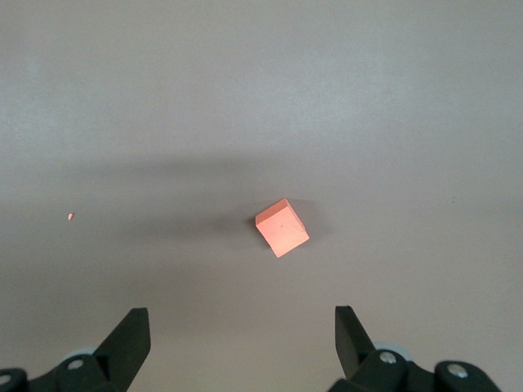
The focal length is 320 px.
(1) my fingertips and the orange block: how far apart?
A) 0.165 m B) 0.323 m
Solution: B
